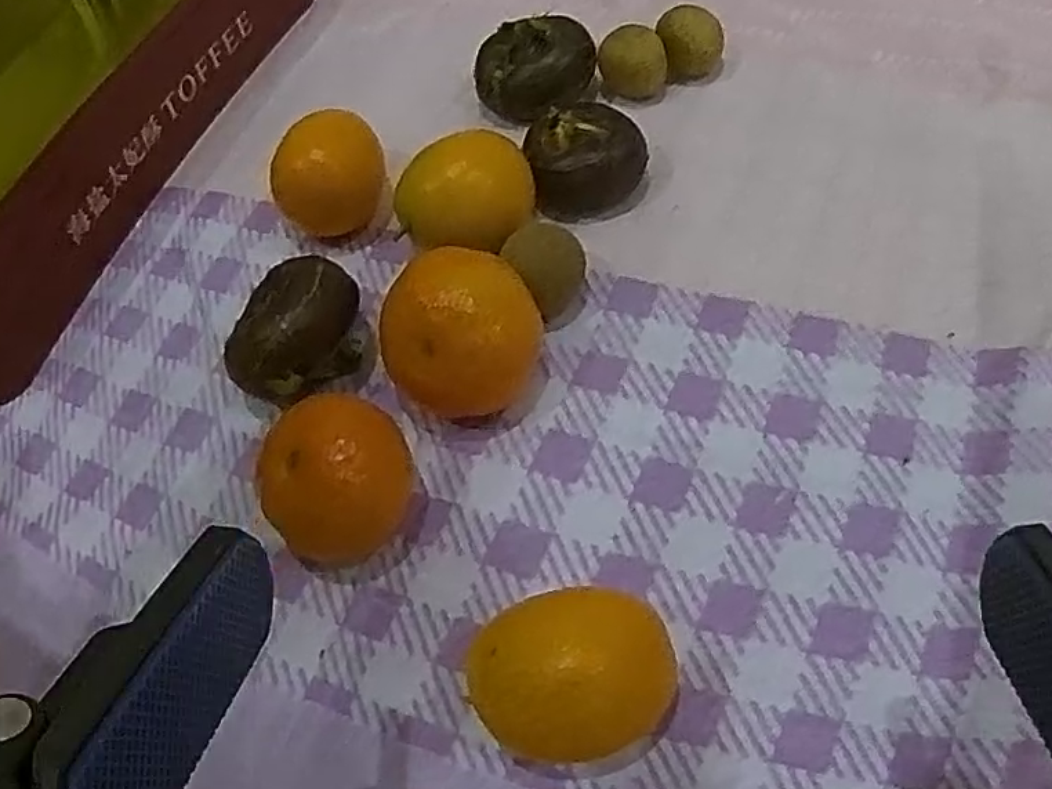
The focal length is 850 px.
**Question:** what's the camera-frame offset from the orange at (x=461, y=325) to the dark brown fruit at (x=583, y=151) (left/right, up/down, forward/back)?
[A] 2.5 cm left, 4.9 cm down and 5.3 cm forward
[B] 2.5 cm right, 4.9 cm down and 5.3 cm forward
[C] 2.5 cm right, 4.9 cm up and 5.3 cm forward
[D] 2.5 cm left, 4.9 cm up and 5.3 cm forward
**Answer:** C

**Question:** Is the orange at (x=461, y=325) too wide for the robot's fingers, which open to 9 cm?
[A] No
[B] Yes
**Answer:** A

